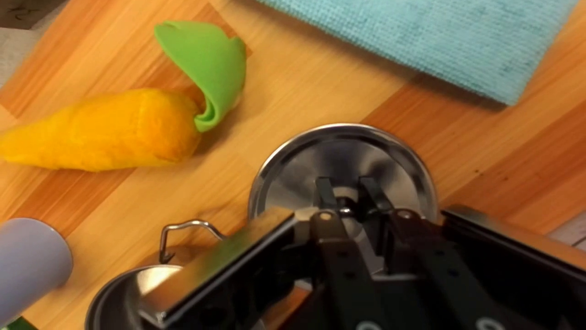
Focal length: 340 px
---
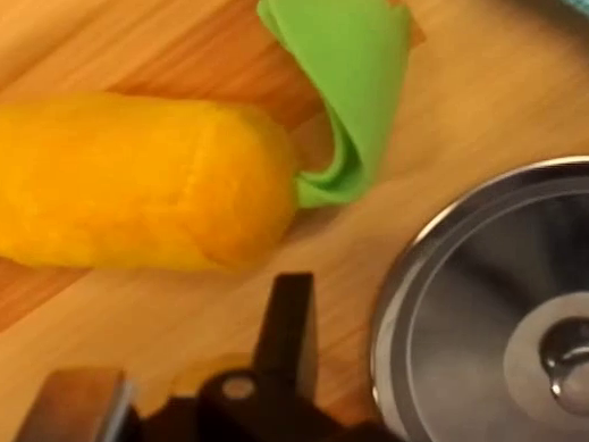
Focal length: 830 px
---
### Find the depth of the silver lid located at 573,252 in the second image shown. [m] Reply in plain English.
0.185 metres from the camera.

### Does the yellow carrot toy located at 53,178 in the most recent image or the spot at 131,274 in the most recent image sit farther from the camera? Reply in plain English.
It's the spot at 131,274 in the most recent image.

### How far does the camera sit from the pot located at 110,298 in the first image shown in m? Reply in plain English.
Around 0.185 metres.

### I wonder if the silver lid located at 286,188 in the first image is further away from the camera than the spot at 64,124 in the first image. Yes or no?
Yes

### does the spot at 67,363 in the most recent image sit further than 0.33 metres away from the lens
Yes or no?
No

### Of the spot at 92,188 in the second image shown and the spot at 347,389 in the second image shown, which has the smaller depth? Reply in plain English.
The spot at 92,188 in the second image shown is closer.

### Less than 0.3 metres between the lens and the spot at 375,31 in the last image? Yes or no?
Yes

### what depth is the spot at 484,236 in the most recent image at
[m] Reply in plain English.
Roughly 0.187 metres.

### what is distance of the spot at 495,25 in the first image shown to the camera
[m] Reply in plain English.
The spot at 495,25 in the first image shown sits about 0.141 metres away.

